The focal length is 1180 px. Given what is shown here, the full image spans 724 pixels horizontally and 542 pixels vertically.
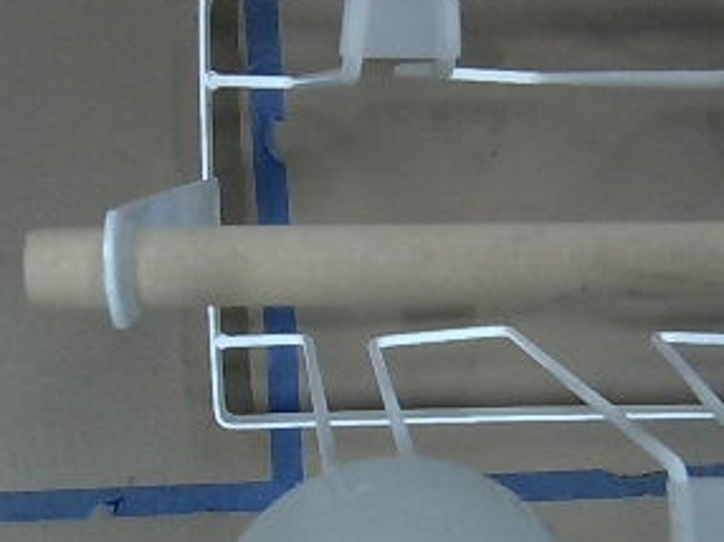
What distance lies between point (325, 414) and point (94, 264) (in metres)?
0.186

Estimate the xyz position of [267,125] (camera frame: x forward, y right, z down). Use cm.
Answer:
(36.2, -2.9, -4.4)

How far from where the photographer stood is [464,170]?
0.365 m

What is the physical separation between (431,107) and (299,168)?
44 mm

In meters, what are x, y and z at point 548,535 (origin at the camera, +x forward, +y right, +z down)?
(0.180, 0.029, 0.041)

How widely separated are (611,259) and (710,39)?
0.635 feet

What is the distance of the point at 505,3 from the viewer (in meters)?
0.360

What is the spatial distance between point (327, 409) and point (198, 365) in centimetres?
4.3

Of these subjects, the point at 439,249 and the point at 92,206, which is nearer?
the point at 439,249

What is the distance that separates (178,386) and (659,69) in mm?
178

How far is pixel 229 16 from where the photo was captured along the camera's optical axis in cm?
35.9

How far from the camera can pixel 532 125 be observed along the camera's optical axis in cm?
36.4

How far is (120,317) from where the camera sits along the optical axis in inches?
7.60

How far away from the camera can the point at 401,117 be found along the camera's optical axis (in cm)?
36.3

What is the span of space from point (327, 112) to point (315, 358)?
0.075 m

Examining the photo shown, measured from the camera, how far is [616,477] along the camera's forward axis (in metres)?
0.376

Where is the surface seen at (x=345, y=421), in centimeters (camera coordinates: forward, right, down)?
(37.1, -0.5, 4.8)

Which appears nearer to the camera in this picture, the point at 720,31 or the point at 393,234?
the point at 393,234

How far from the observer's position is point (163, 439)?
373mm

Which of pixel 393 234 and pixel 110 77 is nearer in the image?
pixel 393 234

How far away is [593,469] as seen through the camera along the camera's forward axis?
1.233 ft
